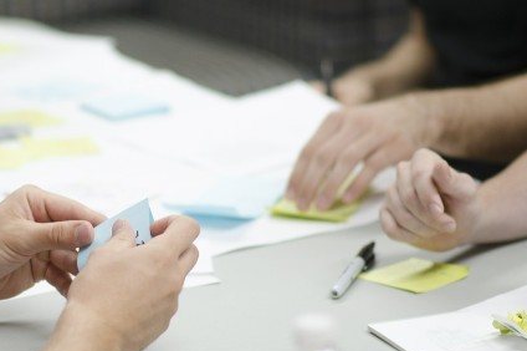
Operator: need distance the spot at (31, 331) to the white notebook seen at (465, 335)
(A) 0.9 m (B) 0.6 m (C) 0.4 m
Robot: C
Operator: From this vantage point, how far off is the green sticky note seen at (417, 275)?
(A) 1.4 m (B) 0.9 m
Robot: A
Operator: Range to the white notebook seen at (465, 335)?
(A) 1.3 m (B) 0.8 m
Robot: A
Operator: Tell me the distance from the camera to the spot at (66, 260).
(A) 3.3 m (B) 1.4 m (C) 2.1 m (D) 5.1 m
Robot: B
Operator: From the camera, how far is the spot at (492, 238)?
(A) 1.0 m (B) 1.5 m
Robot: B
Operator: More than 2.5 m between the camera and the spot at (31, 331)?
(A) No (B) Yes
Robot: A
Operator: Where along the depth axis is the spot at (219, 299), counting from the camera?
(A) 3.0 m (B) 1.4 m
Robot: B
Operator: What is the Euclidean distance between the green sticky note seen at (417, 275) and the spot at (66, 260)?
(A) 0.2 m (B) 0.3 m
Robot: B
